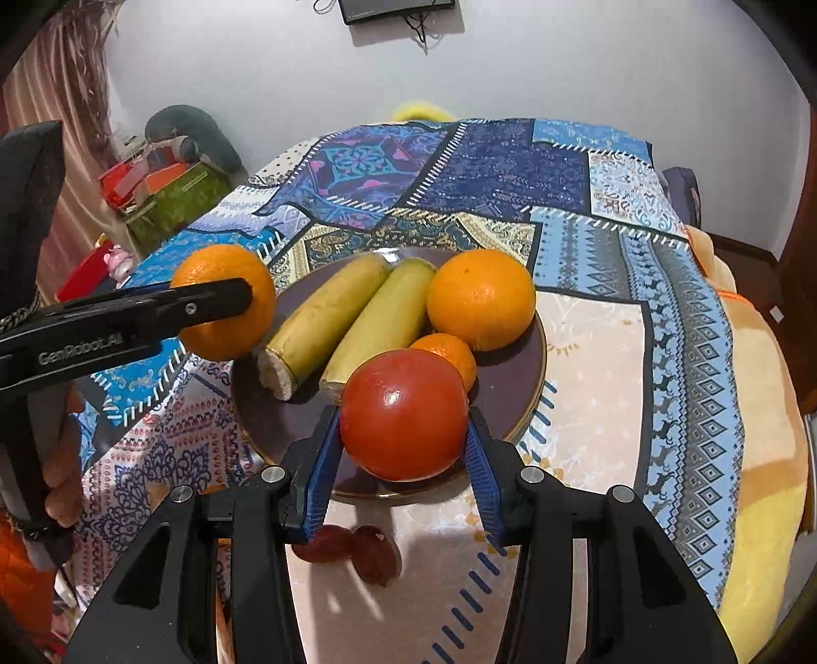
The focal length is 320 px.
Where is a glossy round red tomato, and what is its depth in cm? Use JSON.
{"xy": [404, 404], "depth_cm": 9.5}
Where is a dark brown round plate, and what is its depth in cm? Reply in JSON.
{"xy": [506, 390], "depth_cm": 15.7}
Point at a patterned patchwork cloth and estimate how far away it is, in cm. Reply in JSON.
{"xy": [639, 400], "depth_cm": 14.1}
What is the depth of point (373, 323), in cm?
17.1
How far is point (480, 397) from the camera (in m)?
0.16
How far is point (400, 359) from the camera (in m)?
0.11
